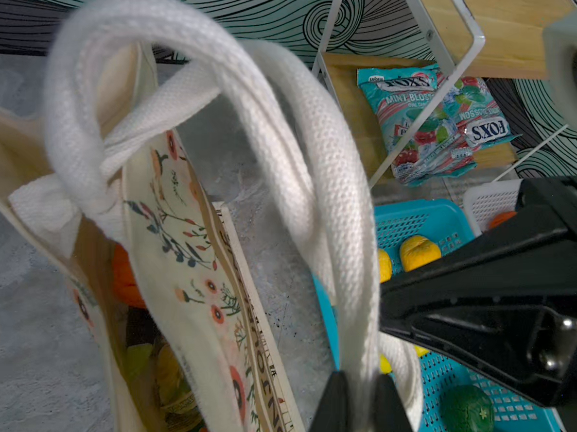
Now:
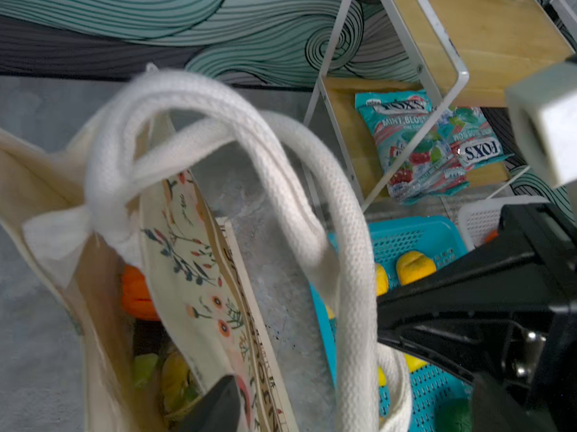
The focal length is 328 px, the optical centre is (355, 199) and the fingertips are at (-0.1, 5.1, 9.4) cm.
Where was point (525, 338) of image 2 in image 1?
[558, 325]
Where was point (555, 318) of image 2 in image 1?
out of view
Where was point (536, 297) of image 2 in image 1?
[575, 278]
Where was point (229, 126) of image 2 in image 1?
[209, 69]
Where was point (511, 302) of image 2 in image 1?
[543, 285]
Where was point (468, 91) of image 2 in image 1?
[482, 59]
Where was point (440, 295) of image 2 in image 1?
[459, 279]
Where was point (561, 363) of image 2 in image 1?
out of view
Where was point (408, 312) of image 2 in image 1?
[421, 299]
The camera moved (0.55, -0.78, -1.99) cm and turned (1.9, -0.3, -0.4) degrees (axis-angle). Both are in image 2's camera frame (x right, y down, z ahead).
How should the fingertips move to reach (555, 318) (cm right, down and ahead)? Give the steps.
Match in image 1: out of view, so can't triangulate
Depth ≈ 12.2 cm
Right of the camera ≈ 7.5 cm
Down from the camera ≈ 4.2 cm
Offset = (right, down, depth) − fingertips = (7.5, 4.2, 12.2) − (-0.1, 5.1, 9.4) = (7.6, -0.9, 2.8) cm
Would closing now pinch that exact spot? no
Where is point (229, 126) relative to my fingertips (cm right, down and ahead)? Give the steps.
Match in image 1: (209, 69)
Lens distortion: small
Without the rotation = (209, 69) rotated by (-1.9, 0.3, 0.4) degrees = (214, 81)
Shift in y = 81 − 126 = -45 px
Pixels from centre = 81 − 199 = -118 px
Depth = (focal length × move down − pixels from centre × move ahead) ÷ shift = (328 × (-0.78) − (-118) × (-1.99)) ÷ (-45) = (-255.84 − 234.82) ÷ (-45) = -490.66 ÷ (-45) = 10.9 cm
Right of the camera = (x − centre x) × depth ÷ focal length = (229 − 355) × 10.9 ÷ 328 = -4.2 cm
Down from the camera = (y − centre y) × depth ÷ focal length = (126 − 199) × 10.9 ÷ 328 = -2.4 cm
Offset = (right, down, depth) − fingertips = (-4.2, -2.4, 10.9) − (-0.1, 5.1, 9.4) = (-4.1, -7.5, 1.5) cm
Would closing now pinch that exact spot? no
